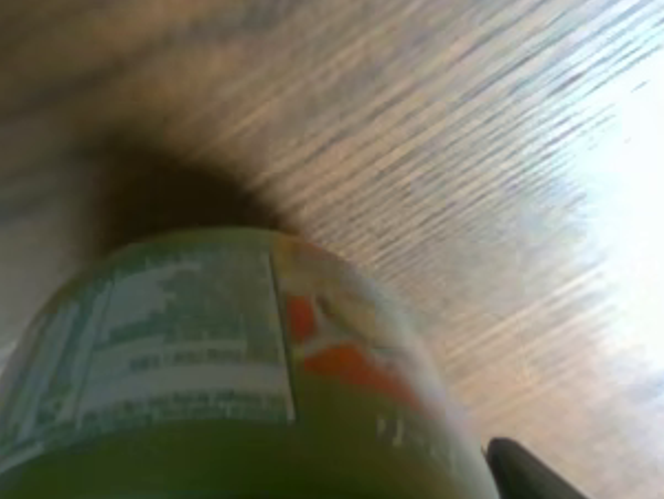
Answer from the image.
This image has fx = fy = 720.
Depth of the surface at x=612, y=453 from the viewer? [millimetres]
Close to 158 mm.
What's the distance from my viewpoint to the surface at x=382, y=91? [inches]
Its depth is about 4.5 in.
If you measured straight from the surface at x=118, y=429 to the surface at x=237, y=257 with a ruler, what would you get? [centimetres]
I'd say 3.5 cm.
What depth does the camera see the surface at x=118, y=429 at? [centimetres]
Roughly 6.3 cm.
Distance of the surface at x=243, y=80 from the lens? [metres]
That's 0.110 m.
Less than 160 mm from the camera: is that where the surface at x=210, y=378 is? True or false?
true
